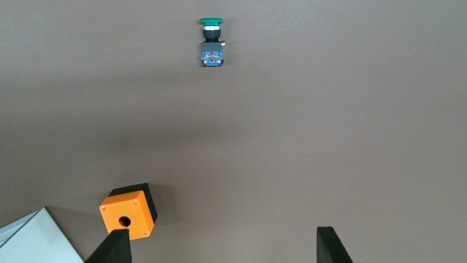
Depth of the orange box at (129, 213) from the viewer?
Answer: 56.0 centimeters
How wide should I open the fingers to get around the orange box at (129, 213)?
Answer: 9.2 centimeters
